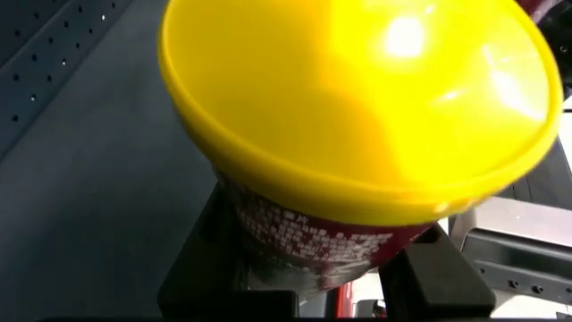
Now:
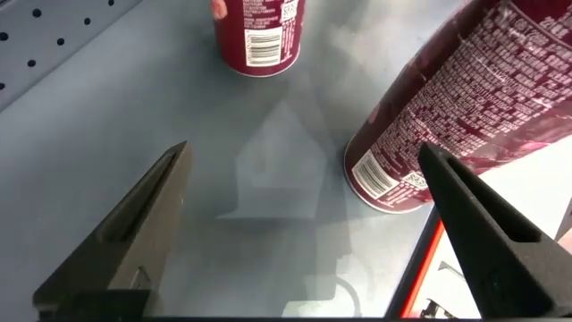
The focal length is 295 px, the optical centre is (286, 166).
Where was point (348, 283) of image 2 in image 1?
out of view
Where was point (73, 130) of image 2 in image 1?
out of view
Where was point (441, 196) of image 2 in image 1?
on the gripper
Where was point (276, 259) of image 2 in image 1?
out of view
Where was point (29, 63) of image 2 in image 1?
out of view
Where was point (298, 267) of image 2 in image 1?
out of view
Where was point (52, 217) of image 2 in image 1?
out of view
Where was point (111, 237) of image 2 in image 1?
on the gripper
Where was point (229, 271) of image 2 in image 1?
out of view
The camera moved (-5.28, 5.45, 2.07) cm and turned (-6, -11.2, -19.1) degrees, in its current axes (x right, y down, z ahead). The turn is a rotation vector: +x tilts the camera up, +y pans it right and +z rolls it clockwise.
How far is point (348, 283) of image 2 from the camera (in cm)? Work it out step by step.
In image 1: out of view, so can't triangulate
Depth ≈ 18.0 cm
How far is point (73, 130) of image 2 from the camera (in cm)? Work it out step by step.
In image 1: out of view, so can't triangulate
Depth ≈ 20.6 cm
